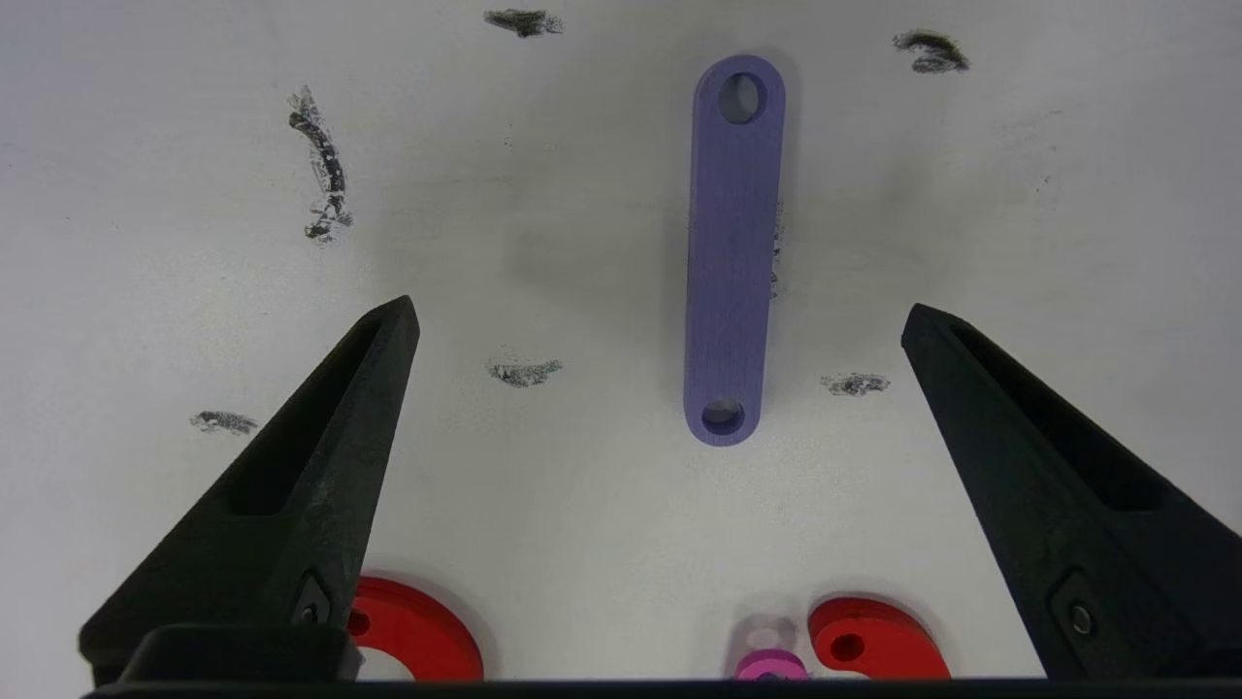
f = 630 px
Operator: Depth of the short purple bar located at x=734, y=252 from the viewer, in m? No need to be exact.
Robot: 0.14 m
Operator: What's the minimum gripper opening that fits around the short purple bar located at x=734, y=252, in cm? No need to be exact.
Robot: 2 cm
